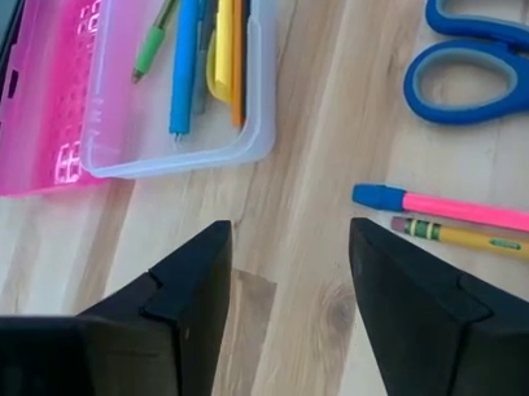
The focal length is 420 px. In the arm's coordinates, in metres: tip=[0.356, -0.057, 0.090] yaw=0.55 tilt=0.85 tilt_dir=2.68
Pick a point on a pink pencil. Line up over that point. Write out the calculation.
Pink pencil: at (511, 221)
Spot straight below the gripper: (391, 272)
Offset right in the picture ~ 0.051 m
Offset up in the picture ~ 0.016 m
Picture right, in the arm's axes = (cos(yaw), sin(yaw)) = (cos(0.55), sin(0.55)) = (0.853, 0.523)
Picture up, in the arm's axes = (-sin(yaw), cos(yaw)) = (-0.523, 0.853)
Move = offset right * picture right + offset up * picture up = 0.051 * (0.853, 0.523) + 0.016 * (-0.523, 0.853) = (0.035, 0.040) m
Target = tip + move = (0.356, -0.057) + (0.035, 0.040) = (0.391, -0.017) m
Length of the move = sqrt(0.035**2 + 0.040**2) = 0.053 m
Lined up already (within 0.02 m)? 0.053 >= 0.02, so no
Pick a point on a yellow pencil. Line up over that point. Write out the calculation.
Yellow pencil: at (485, 241)
Spot straight below the gripper: (391, 272)
Offset right in the picture ~ 0.041 m
Offset up in the picture ~ 0.009 m
Picture right, in the arm's axes = (cos(yaw), sin(yaw)) = (cos(0.55), sin(0.55)) = (0.853, 0.523)
Picture up, in the arm's axes = (-sin(yaw), cos(yaw)) = (-0.523, 0.853)
Move = offset right * picture right + offset up * picture up = 0.041 * (0.853, 0.523) + 0.009 * (-0.523, 0.853) = (0.030, 0.029) m
Target = tip + move = (0.356, -0.057) + (0.030, 0.029) = (0.386, -0.028) m
Length of the move = sqrt(0.030**2 + 0.029**2) = 0.042 m
Lined up already (within 0.02 m)? 0.042 >= 0.02, so no
